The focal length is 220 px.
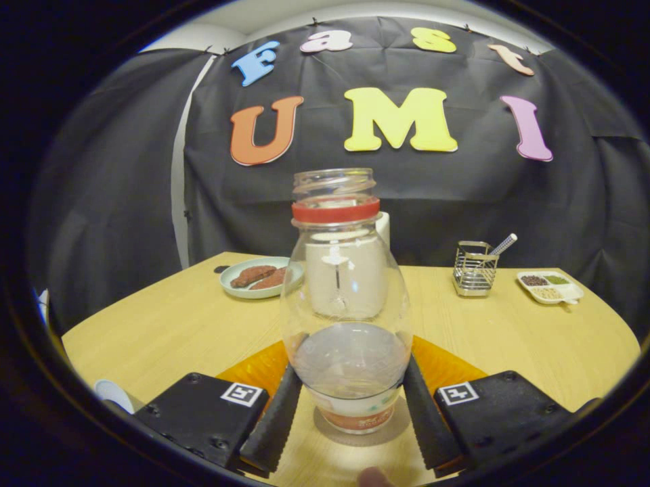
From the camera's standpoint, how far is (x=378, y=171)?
1.958ft

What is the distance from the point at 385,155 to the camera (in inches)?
22.90

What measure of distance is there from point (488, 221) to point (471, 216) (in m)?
0.058

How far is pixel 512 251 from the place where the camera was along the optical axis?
1.620ft

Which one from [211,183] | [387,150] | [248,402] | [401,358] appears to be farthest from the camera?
[211,183]

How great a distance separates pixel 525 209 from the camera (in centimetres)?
45.4

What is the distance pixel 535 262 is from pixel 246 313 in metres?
0.820

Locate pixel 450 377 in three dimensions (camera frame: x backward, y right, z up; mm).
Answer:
(-72, 56, -71)

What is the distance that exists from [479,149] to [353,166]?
0.388 meters

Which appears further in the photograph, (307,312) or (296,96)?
(296,96)

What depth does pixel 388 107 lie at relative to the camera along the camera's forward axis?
54.9 cm

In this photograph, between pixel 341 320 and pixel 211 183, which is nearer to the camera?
pixel 341 320

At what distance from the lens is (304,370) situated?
8.9cm

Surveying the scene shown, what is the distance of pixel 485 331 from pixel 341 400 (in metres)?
0.283

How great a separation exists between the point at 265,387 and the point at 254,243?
0.762 m

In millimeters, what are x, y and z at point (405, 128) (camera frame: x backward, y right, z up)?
(-545, 227, 396)

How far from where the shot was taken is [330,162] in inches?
25.48

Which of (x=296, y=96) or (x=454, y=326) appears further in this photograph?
(x=296, y=96)

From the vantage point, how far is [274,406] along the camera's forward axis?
0.064 metres

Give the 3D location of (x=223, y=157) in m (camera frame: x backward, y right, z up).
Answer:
(-0.802, -0.435, 0.415)

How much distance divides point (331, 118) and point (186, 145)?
793 millimetres

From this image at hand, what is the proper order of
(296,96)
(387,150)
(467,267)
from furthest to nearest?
(296,96) > (387,150) > (467,267)

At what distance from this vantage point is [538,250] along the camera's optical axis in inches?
17.86
